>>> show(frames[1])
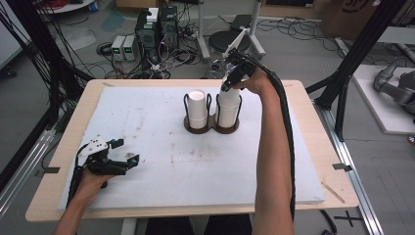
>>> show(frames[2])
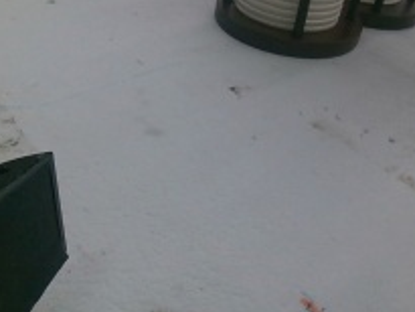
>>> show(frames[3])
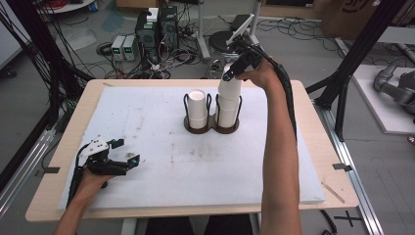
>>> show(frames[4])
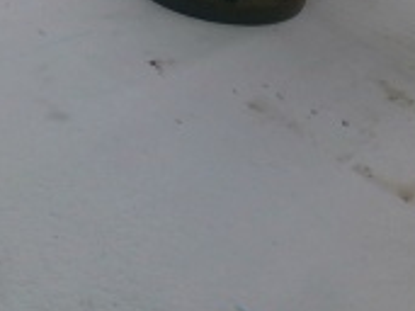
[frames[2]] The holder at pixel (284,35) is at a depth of 28.4 centimeters.
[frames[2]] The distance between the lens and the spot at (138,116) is 21.6 centimeters.
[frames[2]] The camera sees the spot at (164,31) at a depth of 29.5 centimeters.
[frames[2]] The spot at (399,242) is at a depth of 17.0 centimeters.
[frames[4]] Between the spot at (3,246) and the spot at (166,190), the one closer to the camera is the spot at (3,246).
